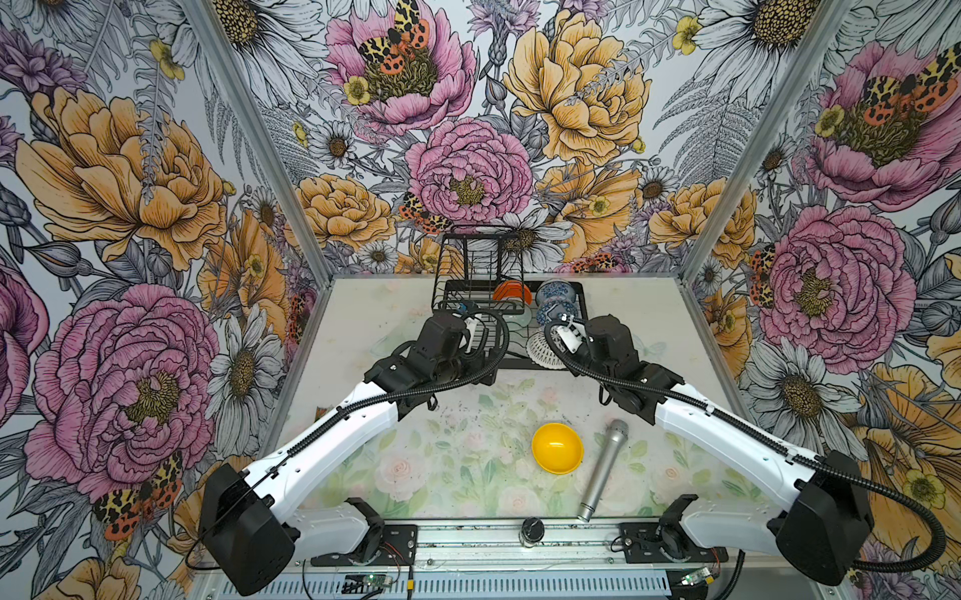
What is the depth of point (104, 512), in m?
0.557
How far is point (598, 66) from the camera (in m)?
0.824
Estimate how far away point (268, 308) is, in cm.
96.2
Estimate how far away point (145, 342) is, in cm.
62.6
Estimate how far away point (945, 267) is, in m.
0.569
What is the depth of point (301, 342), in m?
1.131
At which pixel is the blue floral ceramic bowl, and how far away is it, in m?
(554, 288), 1.132 m
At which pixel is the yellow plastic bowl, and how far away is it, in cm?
(556, 448), 85.6 cm
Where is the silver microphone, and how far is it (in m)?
(617, 431), 0.865 m
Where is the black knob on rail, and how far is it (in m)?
(532, 529), 0.685 m
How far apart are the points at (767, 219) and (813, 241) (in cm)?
15.6
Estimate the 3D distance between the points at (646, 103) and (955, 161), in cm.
52.4
